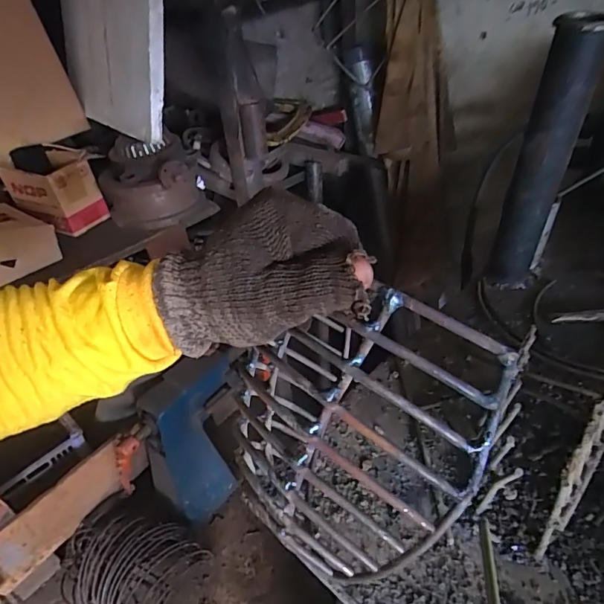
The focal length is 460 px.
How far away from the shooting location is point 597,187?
69.5 cm

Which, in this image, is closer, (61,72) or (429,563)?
(429,563)

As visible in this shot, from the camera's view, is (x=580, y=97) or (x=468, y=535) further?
(x=580, y=97)

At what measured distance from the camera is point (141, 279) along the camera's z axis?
28.1 cm

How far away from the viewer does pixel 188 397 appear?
110.6 cm

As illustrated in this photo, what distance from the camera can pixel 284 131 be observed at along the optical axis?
1280mm

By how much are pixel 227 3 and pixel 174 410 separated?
0.868m

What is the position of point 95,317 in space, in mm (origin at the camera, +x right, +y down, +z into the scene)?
(-125, 10, 281)

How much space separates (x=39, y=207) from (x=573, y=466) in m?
1.140

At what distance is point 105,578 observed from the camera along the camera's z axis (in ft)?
3.582

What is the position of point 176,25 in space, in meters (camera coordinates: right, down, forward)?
(-0.312, -0.689, 1.155)

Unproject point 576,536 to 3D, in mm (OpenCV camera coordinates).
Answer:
(209, 179, 354)

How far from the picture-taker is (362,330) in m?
0.225

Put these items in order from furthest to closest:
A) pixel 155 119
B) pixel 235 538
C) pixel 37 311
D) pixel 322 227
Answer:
pixel 235 538 > pixel 155 119 > pixel 37 311 > pixel 322 227

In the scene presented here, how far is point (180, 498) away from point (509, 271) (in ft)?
3.481

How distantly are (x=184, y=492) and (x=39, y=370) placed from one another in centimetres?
108.0

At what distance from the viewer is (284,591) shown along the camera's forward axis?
3.714 feet

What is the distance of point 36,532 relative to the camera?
1109 millimetres

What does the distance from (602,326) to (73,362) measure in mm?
543

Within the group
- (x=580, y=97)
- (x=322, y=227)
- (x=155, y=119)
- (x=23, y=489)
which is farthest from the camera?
(x=23, y=489)

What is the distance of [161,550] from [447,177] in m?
1.106

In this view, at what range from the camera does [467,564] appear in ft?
1.123

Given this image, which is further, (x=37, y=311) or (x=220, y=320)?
(x=37, y=311)
